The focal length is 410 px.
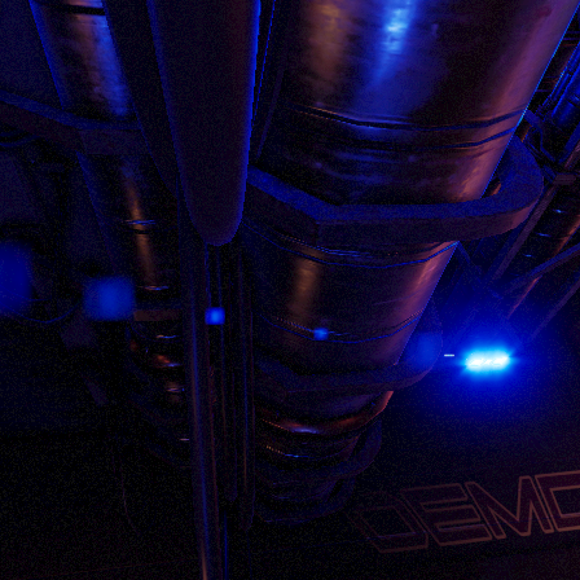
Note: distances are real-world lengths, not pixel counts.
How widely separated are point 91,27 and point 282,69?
1.47 metres

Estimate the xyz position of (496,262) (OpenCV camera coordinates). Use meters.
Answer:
(3.83, -0.48, 7.93)

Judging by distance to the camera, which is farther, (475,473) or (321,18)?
(475,473)

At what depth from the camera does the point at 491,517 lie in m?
7.03

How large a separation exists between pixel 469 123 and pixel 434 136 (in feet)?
0.54

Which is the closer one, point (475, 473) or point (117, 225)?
point (117, 225)

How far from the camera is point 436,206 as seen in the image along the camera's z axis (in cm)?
214

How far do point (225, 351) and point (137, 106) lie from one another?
208 cm

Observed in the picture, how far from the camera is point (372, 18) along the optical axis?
1.62 m

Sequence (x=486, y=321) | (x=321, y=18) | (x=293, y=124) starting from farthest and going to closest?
(x=486, y=321), (x=293, y=124), (x=321, y=18)

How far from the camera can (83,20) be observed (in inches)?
85.2

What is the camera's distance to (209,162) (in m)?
1.07

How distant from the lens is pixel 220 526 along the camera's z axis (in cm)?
634

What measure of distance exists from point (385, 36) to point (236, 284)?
5.43 feet

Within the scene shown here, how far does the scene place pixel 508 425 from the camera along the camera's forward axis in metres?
8.52

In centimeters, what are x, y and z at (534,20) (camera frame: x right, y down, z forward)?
(92, -101, 170)

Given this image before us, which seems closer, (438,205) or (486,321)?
(438,205)

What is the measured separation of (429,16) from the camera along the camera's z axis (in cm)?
160

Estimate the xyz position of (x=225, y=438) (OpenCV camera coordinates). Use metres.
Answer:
(-0.61, 1.41, 3.78)

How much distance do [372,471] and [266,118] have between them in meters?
7.30

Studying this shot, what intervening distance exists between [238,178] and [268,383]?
7.27 feet

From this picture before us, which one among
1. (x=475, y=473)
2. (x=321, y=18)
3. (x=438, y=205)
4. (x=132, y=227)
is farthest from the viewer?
(x=475, y=473)

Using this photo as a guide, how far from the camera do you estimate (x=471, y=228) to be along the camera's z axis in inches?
84.9
